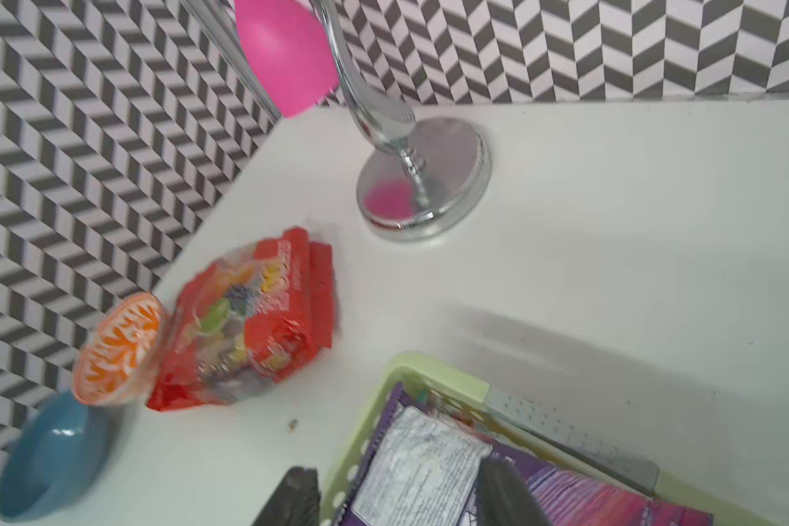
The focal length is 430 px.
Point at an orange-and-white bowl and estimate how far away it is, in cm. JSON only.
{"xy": [119, 356], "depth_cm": 46.7}
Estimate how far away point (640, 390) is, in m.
0.277
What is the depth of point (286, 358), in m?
0.383
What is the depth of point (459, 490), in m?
0.215
